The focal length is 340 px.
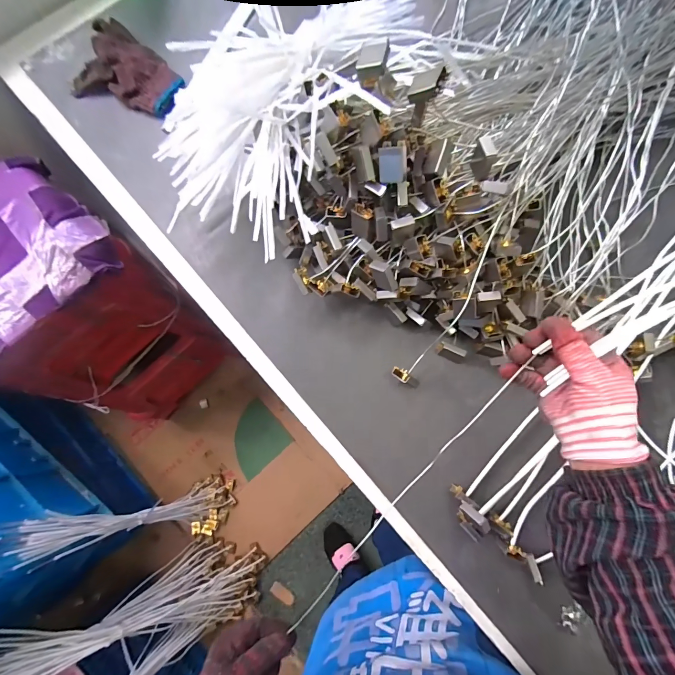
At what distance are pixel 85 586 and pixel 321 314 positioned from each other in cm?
122.8

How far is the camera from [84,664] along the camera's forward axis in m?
0.723

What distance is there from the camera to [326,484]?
1.111 m

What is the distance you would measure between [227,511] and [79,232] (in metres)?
0.916

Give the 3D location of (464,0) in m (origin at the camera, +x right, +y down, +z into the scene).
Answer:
(0.215, -0.561, 0.593)

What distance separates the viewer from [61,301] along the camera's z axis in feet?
1.831

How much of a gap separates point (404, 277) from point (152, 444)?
1.181 m

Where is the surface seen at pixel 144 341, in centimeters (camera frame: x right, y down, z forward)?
(-43.2, 1.3, 76.7)

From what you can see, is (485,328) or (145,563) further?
(145,563)

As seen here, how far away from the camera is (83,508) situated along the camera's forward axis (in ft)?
2.570

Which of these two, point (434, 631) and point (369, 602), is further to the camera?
point (369, 602)

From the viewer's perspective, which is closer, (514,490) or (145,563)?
(514,490)

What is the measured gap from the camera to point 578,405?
0.287 metres

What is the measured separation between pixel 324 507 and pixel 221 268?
91.2 cm

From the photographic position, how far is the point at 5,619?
65.9 cm

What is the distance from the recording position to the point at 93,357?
0.709m

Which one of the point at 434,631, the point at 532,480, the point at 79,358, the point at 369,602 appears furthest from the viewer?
the point at 79,358

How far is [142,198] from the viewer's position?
1.709ft

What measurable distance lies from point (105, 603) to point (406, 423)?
1306mm

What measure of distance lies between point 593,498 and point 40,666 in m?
0.977

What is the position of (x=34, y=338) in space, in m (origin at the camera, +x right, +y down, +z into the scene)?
(-0.501, 0.005, 0.572)

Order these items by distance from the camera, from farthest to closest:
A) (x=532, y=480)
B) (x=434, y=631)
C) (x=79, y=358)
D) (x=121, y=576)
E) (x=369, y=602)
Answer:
(x=121, y=576)
(x=79, y=358)
(x=369, y=602)
(x=434, y=631)
(x=532, y=480)

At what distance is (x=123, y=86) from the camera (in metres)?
0.535
